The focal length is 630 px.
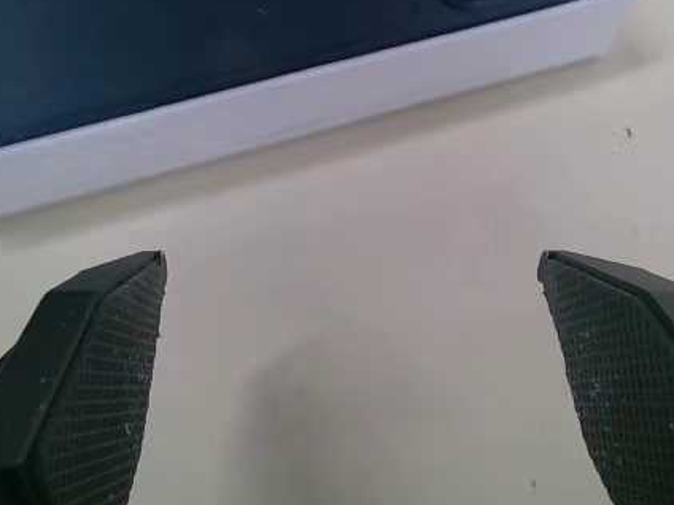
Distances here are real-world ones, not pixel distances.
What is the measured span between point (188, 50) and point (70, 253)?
0.180ft

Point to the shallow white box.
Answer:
(277, 111)

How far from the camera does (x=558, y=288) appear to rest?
99 millimetres

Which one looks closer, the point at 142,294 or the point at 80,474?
the point at 80,474

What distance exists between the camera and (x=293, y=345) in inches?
5.22

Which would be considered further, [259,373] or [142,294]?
[259,373]

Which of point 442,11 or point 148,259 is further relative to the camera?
point 442,11

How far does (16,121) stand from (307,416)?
89 mm

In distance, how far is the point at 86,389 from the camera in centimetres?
6.6

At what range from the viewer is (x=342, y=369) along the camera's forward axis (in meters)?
0.130

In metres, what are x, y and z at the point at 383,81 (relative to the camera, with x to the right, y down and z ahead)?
(0.012, -0.043, 0.157)

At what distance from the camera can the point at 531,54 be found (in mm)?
172

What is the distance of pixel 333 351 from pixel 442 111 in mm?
77

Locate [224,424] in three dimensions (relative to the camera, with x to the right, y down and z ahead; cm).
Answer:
(-2.2, 3.4, 12.3)

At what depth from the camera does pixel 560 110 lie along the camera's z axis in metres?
0.174

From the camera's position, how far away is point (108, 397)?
73 millimetres

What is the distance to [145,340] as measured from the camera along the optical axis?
0.090 meters

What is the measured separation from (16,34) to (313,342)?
0.317 feet
